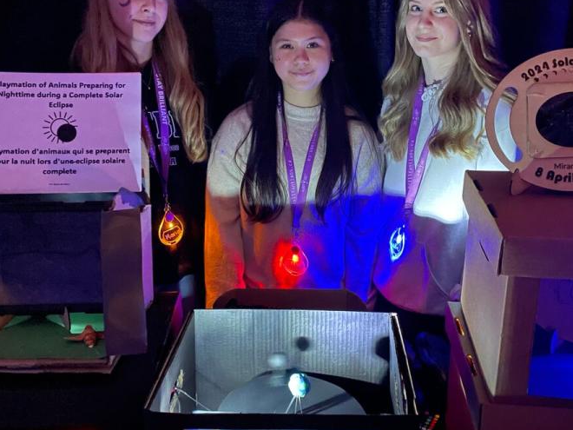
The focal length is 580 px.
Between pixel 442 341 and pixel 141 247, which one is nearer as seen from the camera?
pixel 141 247

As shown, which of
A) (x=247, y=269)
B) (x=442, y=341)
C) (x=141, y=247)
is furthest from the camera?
(x=247, y=269)

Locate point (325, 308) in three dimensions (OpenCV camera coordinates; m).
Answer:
(0.09, 0.21, 1.30)

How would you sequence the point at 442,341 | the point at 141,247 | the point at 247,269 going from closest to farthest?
the point at 141,247
the point at 442,341
the point at 247,269

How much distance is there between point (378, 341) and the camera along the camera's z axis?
115 centimetres

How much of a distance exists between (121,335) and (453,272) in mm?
919

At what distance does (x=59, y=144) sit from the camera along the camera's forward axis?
1167 millimetres

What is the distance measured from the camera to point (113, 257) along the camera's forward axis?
3.23 feet

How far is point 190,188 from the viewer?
5.47 feet

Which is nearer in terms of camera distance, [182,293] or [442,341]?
[442,341]

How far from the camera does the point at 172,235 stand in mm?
1610

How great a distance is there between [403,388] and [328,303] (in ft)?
1.50

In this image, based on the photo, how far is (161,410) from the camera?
0.94m

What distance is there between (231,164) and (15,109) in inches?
23.6

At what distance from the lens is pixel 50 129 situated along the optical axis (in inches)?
46.0

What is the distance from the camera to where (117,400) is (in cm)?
99

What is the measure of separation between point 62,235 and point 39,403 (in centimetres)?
30

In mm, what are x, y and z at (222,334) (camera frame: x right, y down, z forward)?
(-126, 235, 1160)

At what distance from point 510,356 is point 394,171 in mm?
792

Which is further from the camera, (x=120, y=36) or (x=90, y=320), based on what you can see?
(x=120, y=36)

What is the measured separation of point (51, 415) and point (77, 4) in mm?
1071

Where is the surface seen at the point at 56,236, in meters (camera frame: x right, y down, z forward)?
(-0.43, 0.04, 1.11)

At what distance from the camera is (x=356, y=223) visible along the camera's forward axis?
1643mm
